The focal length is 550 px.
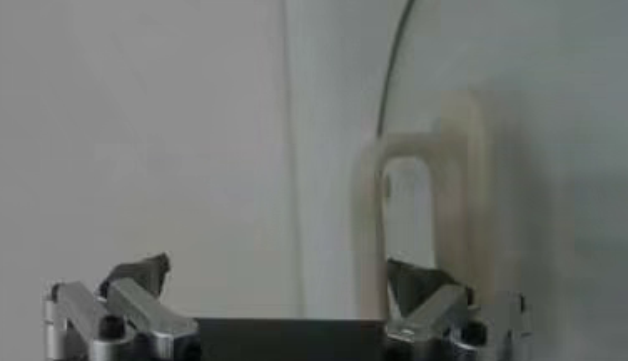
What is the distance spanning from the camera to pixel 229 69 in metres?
0.56

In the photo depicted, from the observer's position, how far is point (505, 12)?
0.23 metres

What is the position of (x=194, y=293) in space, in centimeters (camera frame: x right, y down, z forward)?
(-12.0, 11.1, 54.9)

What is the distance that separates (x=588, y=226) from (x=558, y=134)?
3.4 centimetres

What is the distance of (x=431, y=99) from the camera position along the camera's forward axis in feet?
0.95

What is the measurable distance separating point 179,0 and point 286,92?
0.15 metres

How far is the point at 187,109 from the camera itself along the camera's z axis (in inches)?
21.68

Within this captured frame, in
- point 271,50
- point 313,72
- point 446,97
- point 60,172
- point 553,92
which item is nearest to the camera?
point 553,92

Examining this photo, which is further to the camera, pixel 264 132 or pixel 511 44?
pixel 264 132

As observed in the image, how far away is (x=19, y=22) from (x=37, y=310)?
0.928ft

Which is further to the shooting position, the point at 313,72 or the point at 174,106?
the point at 174,106

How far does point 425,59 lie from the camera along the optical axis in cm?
29.3

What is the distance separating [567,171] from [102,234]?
0.44 metres

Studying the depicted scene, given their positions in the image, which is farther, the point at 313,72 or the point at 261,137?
the point at 261,137

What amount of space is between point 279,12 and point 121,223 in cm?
27.3

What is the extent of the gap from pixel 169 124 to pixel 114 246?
132mm

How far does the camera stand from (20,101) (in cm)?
51.0

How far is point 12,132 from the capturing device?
1.666 feet

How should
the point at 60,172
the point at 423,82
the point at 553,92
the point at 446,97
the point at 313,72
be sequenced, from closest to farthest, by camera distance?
the point at 553,92
the point at 446,97
the point at 423,82
the point at 313,72
the point at 60,172

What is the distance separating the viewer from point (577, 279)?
8.09 inches

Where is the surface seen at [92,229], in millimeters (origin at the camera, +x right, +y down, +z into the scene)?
(-217, 49, 525)

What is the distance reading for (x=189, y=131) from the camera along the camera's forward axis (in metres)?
0.55

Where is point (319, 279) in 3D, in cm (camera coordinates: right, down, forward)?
(0.4, 8.9, 51.2)
